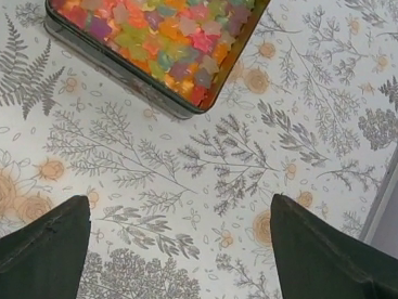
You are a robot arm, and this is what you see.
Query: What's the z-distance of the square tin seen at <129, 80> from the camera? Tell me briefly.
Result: About 398 mm.
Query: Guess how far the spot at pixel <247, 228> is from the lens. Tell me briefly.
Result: It's about 454 mm away.
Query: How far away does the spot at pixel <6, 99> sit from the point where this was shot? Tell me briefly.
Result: Depth: 373 mm.
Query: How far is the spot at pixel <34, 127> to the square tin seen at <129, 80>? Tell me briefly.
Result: The distance is about 97 mm.
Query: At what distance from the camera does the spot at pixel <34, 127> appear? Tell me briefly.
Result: The camera is 380 mm from the spot at pixel <34, 127>.
